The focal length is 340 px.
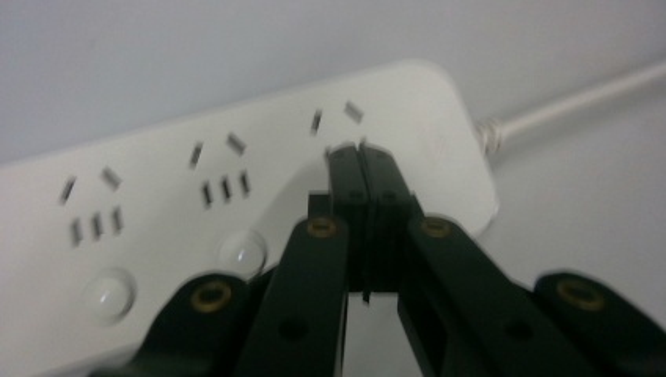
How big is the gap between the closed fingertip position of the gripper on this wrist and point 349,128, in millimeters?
25

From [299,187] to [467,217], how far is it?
0.189 feet

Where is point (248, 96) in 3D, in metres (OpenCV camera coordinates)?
(-0.038, -0.041, 0.153)

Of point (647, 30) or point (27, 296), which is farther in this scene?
point (647, 30)

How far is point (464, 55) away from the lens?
0.533 ft

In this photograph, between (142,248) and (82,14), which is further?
(82,14)

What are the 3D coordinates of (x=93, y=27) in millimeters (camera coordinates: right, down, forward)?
(-111, -75, 157)

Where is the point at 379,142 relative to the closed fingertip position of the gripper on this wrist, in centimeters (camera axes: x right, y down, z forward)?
(0.6, -1.8, 0.7)

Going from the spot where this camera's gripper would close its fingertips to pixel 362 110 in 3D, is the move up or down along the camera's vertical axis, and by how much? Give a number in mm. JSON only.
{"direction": "up", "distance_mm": 30}

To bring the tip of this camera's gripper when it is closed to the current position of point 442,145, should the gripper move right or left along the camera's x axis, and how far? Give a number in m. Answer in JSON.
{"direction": "right", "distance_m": 0.028}

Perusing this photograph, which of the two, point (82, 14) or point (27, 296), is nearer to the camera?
point (27, 296)

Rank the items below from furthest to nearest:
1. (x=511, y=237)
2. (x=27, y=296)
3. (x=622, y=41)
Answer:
(x=622, y=41), (x=511, y=237), (x=27, y=296)

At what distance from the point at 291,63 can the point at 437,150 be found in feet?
0.265

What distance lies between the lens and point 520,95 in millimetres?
159

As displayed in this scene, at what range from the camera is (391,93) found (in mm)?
123

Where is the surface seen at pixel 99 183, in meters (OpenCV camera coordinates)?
(-0.077, -0.002, 0.112)

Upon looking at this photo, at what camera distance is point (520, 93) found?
0.524 feet

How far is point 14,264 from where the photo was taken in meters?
0.105

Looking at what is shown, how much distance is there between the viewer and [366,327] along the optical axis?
135mm

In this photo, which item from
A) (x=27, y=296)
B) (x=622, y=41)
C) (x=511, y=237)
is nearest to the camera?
(x=27, y=296)

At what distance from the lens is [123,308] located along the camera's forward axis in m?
0.104

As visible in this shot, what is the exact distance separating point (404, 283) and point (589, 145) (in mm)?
134

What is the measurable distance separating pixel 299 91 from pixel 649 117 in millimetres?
168

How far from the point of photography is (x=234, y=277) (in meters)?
0.065

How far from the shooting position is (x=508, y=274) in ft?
0.468

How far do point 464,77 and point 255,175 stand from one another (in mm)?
110
